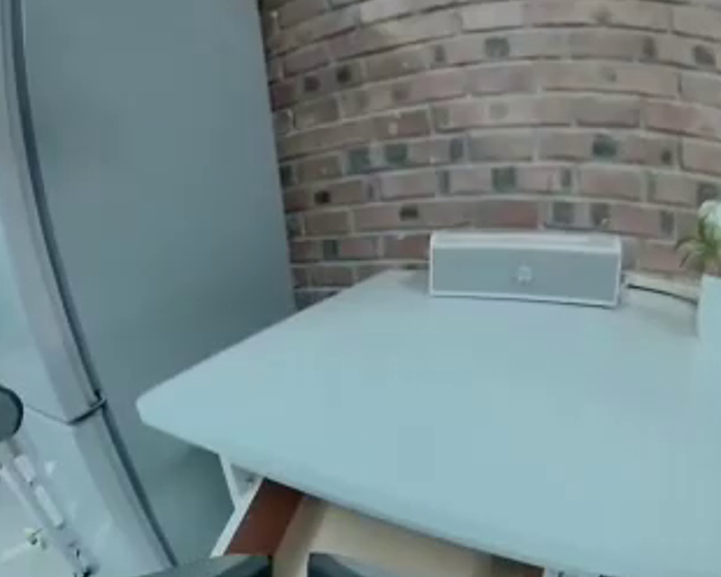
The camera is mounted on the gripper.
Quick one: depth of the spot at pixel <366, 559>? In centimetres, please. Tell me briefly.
From the lens, the spot at pixel <366, 559> is about 30 cm away.
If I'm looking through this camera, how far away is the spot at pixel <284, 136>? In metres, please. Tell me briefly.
The spot at pixel <284, 136> has a depth from the camera of 0.79 m.
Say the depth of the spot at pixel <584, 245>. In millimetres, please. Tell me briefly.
The spot at pixel <584, 245> appears at a camera distance of 424 mm.
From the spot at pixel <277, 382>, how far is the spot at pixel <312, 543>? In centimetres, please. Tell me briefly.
Between the spot at pixel <277, 382> and the spot at pixel <312, 543>, the distance is 22 cm.
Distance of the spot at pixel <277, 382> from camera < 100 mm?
Nope.
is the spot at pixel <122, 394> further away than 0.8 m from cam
Nope.
